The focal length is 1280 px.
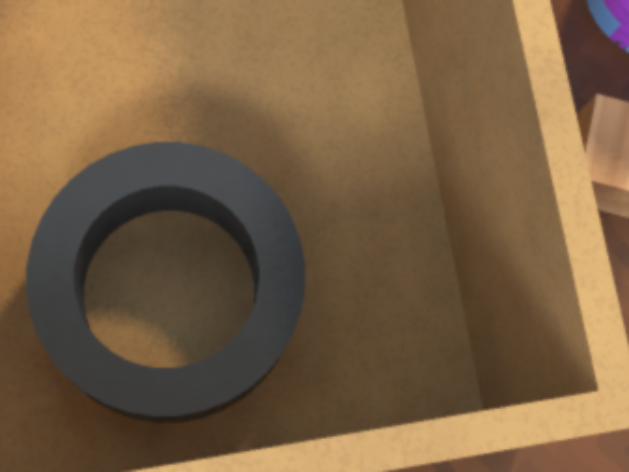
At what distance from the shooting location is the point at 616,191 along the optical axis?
1.865 feet

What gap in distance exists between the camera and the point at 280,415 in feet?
1.862

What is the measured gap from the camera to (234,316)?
574 millimetres

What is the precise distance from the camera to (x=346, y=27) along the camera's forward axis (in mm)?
607

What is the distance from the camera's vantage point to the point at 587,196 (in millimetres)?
425

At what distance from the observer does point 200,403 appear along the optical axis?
1.699 feet

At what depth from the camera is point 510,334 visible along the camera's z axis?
1.670ft

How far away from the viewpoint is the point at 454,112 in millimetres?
544

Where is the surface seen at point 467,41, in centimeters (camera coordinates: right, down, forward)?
(6.1, -7.7, 50.4)

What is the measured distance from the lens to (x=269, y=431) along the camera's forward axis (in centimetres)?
56.6
